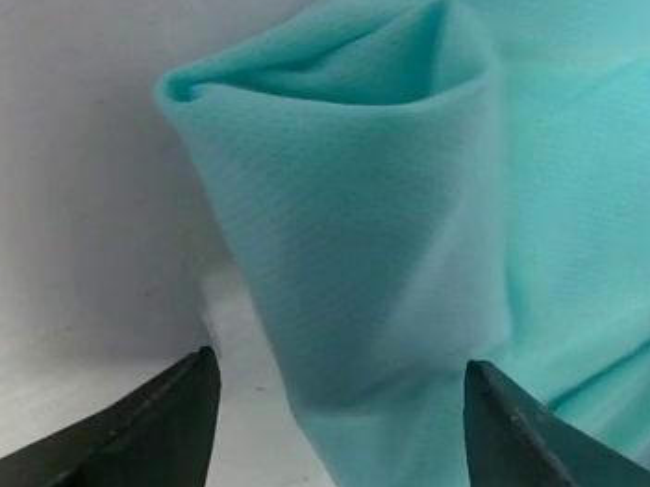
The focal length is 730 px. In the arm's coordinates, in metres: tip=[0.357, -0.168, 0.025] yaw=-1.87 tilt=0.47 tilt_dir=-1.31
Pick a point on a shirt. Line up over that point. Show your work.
Shirt: pixel (371, 206)
Going straight down, the gripper lands at: (338, 372)
Error right in the picture ≈ 0.006 m
Error up in the picture ≈ 0.039 m
Picture right, in the arm's axes = (cos(yaw), sin(yaw)) = (cos(-1.87), sin(-1.87)) = (-0.295, -0.956)
Picture up, in the arm's axes = (-sin(yaw), cos(yaw)) = (0.956, -0.295)
Move = error right * picture right + error up * picture up = 0.006 * (-0.295, -0.956) + 0.039 * (0.956, -0.295) = (0.036, -0.017) m
Target = tip + move = (0.357, -0.168) + (0.036, -0.017) = (0.393, -0.185) m
Length of the move = sqrt(0.036^2 + (-0.017)^2) = 0.040 m
Lined up before moving (within 0.02 m)? 0.040 >= 0.02, so no
